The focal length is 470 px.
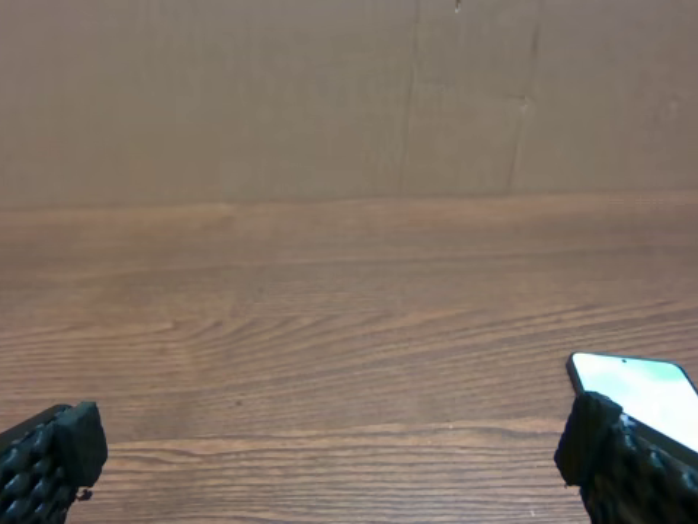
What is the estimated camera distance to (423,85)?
57.5cm

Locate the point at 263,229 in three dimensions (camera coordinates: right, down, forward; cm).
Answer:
(-10.0, -3.8, 54.5)

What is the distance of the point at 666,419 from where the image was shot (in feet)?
1.016

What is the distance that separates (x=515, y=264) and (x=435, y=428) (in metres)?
0.240

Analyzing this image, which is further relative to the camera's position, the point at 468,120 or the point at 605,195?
the point at 605,195

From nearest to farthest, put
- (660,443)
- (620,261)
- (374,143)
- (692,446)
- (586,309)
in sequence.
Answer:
(660,443) < (692,446) < (586,309) < (620,261) < (374,143)

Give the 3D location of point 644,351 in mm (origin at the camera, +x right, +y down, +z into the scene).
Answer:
(229, 70, 380)

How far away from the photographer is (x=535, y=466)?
0.285 meters

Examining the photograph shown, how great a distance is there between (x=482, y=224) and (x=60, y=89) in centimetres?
51.7

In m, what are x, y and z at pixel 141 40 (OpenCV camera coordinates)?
(-0.233, -0.249, 0.513)

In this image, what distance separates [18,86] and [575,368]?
63.4cm

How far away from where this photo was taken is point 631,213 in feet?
1.984

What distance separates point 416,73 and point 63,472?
56.8cm

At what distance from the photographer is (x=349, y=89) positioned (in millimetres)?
567

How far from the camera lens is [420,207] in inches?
23.80

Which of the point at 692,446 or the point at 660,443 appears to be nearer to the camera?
the point at 660,443

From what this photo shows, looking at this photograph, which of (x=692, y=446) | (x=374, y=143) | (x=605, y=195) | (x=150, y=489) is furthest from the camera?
(x=605, y=195)

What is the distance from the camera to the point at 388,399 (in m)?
0.326

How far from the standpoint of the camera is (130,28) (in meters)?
0.506

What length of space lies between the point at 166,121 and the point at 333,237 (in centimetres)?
24.9

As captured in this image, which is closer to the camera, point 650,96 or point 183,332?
point 183,332

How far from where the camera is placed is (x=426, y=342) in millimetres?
379

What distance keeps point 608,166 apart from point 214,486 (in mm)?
630
